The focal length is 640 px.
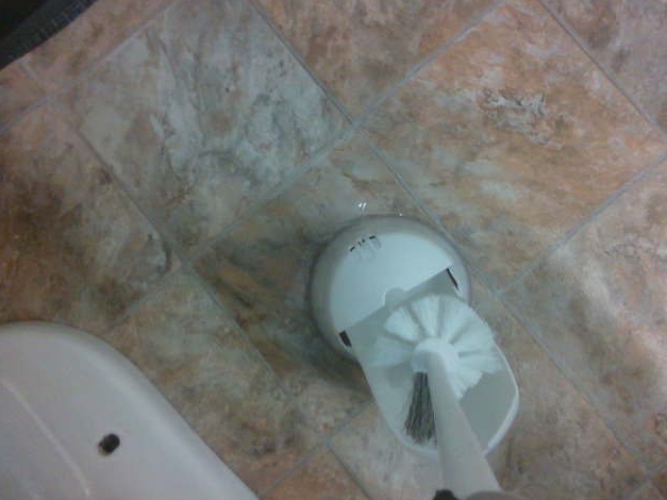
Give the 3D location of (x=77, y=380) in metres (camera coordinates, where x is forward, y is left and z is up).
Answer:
(0.554, 0.217, -0.110)

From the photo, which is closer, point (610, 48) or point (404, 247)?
point (404, 247)

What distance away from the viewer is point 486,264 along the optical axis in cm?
55.5

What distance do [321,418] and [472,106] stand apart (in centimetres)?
30.0

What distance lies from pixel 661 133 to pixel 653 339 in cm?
17.4

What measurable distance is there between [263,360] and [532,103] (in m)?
0.32

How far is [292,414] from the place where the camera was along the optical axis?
56.1 centimetres

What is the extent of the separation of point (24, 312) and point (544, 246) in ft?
1.50

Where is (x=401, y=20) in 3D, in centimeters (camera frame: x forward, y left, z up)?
(56.7, -6.0, 20.1)

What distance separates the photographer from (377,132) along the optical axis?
56.6 cm

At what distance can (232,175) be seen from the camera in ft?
1.88

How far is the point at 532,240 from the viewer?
55.2 centimetres

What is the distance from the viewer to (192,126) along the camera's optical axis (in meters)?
0.58

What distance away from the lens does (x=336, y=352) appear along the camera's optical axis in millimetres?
562

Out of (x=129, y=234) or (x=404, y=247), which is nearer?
(x=404, y=247)

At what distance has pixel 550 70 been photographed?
0.56 meters

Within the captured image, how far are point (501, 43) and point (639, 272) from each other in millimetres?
228

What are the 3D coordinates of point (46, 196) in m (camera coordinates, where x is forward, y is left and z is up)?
(0.580, 0.256, 0.048)

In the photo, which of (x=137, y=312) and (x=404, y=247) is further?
(x=137, y=312)

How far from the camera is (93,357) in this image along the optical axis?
21.88 inches

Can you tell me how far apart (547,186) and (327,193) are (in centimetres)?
18.9
